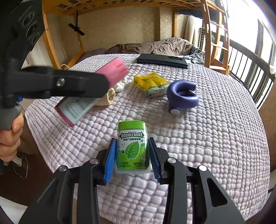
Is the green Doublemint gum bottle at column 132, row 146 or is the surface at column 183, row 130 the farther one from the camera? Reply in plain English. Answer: The surface at column 183, row 130 is the farther one.
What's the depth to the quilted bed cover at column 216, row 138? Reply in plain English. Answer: That's 4.6 in.
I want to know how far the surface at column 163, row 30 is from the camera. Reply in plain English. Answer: About 64.4 in.
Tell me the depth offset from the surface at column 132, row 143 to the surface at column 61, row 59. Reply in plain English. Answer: 60.0 in behind.
